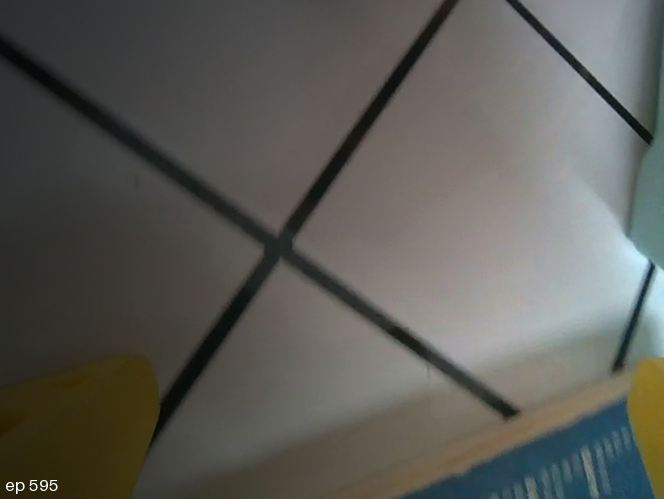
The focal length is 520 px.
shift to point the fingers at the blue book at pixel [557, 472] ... right by 1.5 inches, down by 1.4 inches
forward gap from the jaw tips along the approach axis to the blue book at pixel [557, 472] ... 0.3 inches
